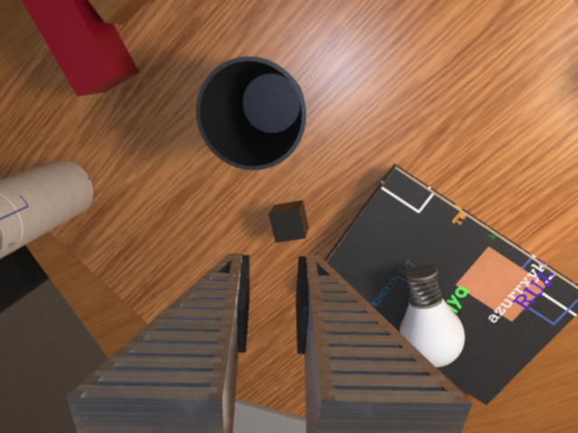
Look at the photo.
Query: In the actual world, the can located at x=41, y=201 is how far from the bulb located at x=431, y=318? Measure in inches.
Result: 12.4
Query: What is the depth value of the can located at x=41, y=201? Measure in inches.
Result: 15.7
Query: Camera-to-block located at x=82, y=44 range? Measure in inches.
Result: 15.4
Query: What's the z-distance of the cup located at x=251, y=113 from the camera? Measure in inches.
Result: 16.9
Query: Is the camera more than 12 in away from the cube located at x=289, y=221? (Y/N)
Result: Y
